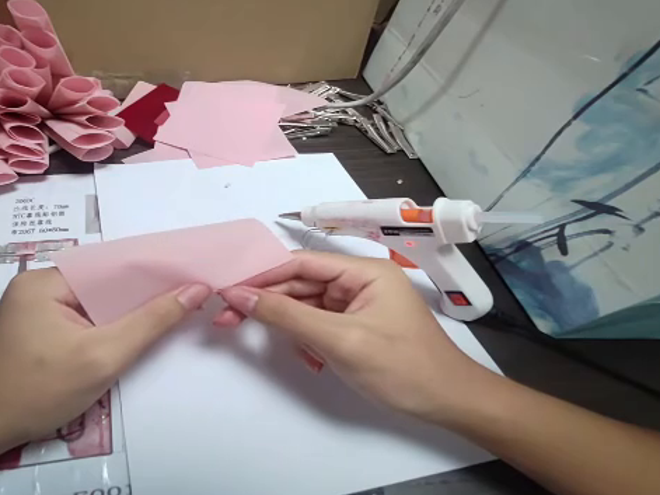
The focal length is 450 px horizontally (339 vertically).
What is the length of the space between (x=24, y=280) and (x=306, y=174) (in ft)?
0.848

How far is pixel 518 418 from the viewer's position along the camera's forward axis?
0.699ft

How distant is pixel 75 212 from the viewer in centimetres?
28.7

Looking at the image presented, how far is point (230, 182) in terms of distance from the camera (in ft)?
1.129

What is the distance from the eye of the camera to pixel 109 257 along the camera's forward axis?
0.178 m

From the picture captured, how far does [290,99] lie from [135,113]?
0.149 meters

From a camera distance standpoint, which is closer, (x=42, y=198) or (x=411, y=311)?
(x=411, y=311)

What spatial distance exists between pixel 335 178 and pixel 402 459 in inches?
10.00

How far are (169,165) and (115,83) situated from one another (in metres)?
0.133

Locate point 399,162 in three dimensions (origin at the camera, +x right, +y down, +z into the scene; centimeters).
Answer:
(6.0, -10.5, 43.1)

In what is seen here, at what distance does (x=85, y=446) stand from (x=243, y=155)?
0.933 ft

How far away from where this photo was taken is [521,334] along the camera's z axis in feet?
1.058

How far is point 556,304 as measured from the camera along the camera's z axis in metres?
0.318

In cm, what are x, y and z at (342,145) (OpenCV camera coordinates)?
(1.1, -12.8, 42.9)

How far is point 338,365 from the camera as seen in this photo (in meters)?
0.198

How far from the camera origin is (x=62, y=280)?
0.166 metres

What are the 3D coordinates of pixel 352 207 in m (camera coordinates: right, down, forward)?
(0.012, -0.032, 0.281)

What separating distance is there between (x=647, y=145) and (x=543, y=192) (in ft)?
0.215

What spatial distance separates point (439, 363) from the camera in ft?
0.678
